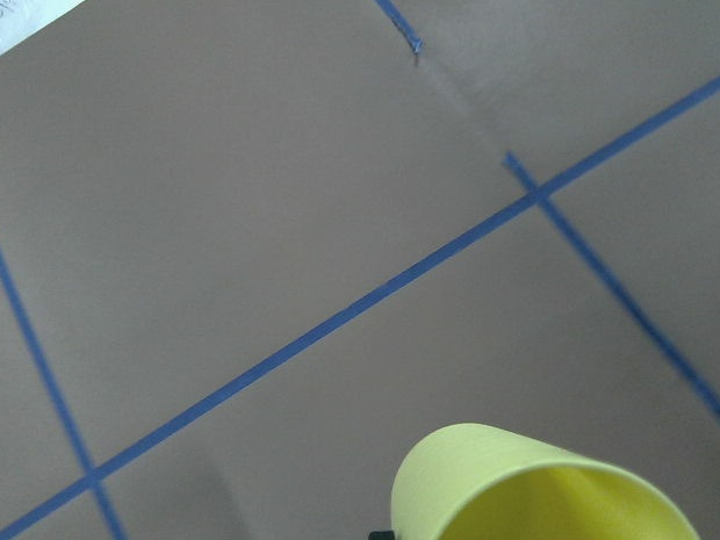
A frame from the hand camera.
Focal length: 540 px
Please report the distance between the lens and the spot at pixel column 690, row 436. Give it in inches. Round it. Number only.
13
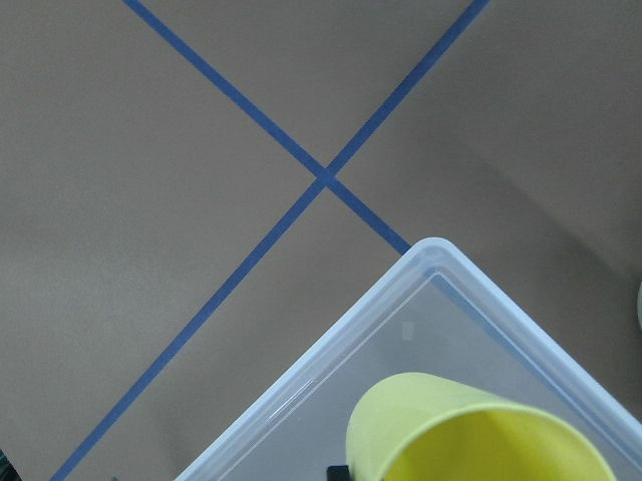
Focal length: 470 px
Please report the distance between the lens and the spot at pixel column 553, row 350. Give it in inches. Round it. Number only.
9
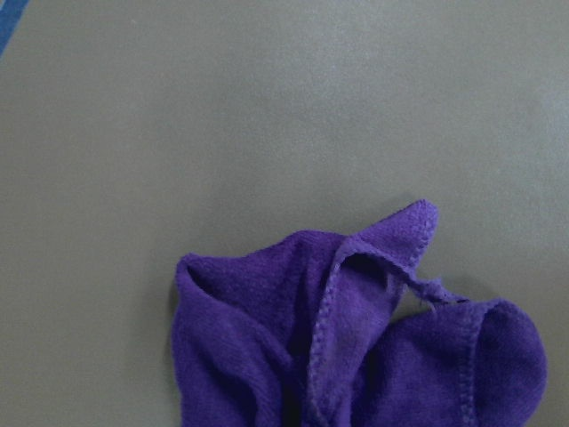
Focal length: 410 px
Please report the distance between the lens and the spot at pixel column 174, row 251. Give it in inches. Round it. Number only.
7
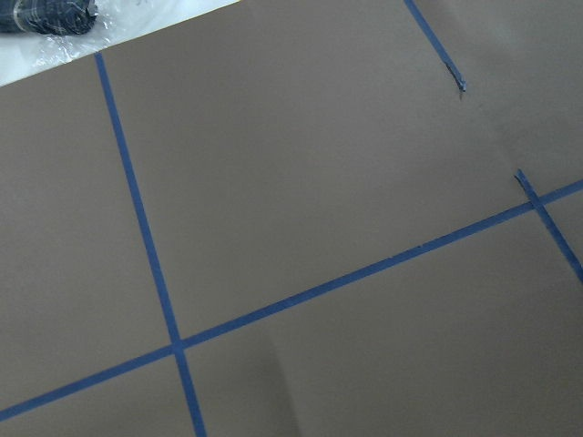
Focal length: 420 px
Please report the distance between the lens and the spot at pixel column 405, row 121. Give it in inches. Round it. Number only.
19
